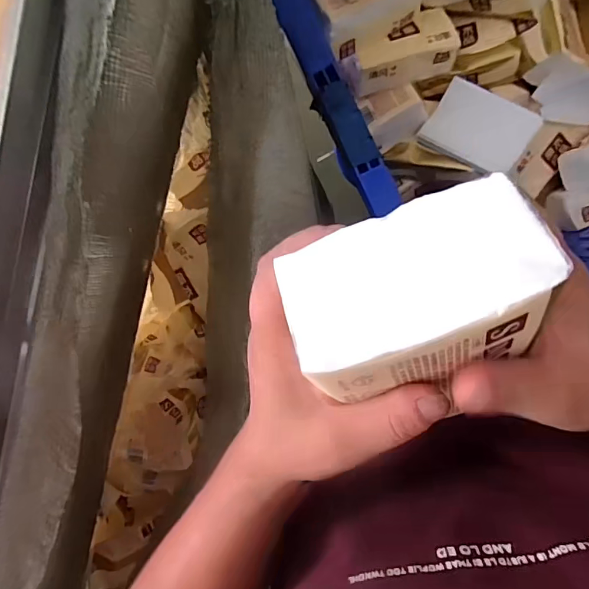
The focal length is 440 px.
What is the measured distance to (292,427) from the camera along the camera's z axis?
18.3 centimetres

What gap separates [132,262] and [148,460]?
220 mm

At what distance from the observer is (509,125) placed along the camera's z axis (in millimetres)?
542

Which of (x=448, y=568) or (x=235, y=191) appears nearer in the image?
(x=448, y=568)

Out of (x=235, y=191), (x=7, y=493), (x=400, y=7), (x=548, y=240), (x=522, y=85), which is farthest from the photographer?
(x=522, y=85)

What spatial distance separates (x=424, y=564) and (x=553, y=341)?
10.5 cm

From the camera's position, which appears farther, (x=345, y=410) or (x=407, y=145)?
(x=407, y=145)

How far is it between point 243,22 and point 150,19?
70 millimetres

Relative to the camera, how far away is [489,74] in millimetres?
556

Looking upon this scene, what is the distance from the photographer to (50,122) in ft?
0.91

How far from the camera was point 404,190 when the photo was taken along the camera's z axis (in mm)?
627

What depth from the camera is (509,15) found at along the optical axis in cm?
52.1

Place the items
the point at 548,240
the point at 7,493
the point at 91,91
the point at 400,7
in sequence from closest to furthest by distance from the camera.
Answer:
the point at 548,240 < the point at 91,91 < the point at 7,493 < the point at 400,7

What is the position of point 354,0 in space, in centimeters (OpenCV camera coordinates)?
(6.3, -30.7, 47.6)

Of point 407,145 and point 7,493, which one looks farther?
point 407,145

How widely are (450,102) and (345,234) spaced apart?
47.9 centimetres

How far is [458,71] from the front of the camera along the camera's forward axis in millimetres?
556

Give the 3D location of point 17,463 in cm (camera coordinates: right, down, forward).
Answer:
(-18.6, 11.4, 29.6)

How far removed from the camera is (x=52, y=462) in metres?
0.30

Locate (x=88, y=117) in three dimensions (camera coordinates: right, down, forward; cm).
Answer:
(-12.1, -10.4, 26.8)

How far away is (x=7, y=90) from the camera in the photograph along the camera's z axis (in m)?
0.25

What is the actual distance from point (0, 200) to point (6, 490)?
0.628ft

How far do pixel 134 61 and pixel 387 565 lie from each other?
0.33 metres
